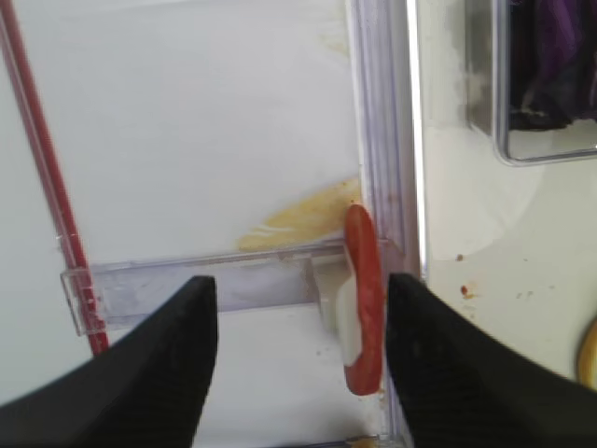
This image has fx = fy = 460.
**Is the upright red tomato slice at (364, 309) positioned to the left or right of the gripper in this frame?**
I'd say right.

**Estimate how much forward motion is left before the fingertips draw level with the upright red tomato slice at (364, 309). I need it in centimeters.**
Around 7.3 cm forward.

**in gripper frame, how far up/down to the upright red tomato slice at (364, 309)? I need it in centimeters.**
You'd move 5.1 cm down.

